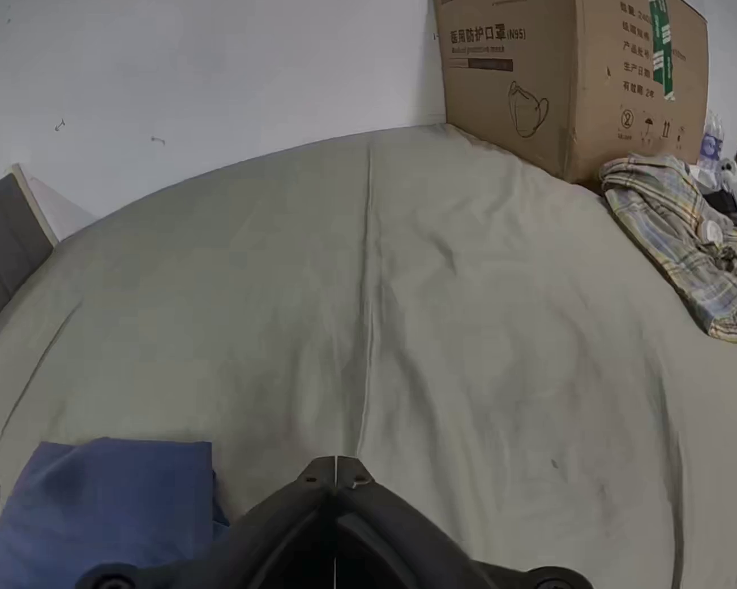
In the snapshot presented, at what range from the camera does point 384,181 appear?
0.553m

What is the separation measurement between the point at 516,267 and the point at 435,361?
156 millimetres

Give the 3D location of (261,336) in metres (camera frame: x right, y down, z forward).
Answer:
(-0.099, 0.038, 0.286)

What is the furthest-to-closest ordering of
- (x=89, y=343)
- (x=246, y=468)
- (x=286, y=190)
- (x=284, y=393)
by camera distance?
1. (x=286, y=190)
2. (x=89, y=343)
3. (x=284, y=393)
4. (x=246, y=468)

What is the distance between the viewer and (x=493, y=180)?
0.519 meters

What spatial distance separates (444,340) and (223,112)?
955 mm

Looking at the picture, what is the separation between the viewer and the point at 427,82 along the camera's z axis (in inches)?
35.23

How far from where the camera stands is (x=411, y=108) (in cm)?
93.9

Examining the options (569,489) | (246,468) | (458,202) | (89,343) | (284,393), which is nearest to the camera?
(569,489)

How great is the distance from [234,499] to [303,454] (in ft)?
0.188

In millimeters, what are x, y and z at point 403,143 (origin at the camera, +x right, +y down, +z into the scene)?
(94, -388, 771)

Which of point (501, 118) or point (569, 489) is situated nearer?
point (569, 489)

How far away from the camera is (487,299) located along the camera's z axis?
0.290 m

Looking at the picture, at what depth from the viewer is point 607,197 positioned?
16.74 inches

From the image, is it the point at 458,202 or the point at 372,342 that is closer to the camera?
the point at 372,342

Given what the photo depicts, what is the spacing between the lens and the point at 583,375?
0.701 ft

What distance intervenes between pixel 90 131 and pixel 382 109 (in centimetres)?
96.8

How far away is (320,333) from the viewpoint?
0.280m

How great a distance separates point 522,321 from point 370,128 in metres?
0.894

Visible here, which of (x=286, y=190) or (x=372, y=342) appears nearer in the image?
(x=372, y=342)

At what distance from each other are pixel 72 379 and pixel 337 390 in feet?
1.098

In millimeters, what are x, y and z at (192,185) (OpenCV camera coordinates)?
(-502, -331, 814)

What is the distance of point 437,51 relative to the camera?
2.730 ft
